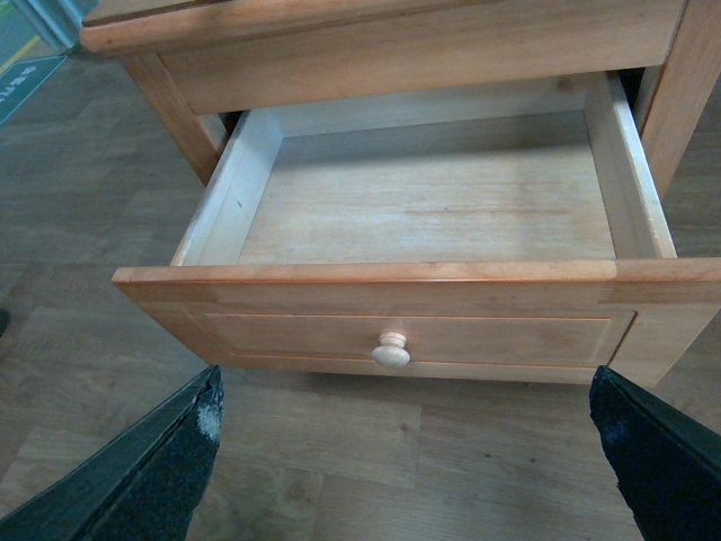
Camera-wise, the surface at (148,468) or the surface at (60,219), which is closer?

the surface at (148,468)

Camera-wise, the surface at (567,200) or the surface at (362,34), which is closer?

the surface at (362,34)

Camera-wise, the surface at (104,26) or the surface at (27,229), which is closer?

the surface at (104,26)

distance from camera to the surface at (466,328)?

285 mm

